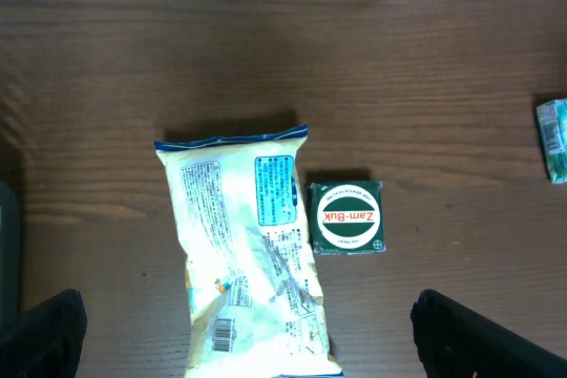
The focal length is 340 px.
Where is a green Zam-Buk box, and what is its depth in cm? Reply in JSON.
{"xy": [347, 214], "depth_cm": 29.8}
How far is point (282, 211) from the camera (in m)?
0.291
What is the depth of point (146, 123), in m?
0.332
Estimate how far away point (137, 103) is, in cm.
33.4
